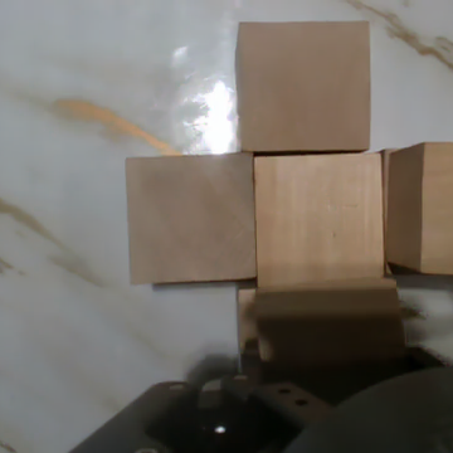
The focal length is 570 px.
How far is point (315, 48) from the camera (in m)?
0.25
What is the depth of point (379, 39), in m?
0.32
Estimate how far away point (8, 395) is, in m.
0.32
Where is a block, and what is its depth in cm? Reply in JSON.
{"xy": [302, 58], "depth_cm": 25.4}
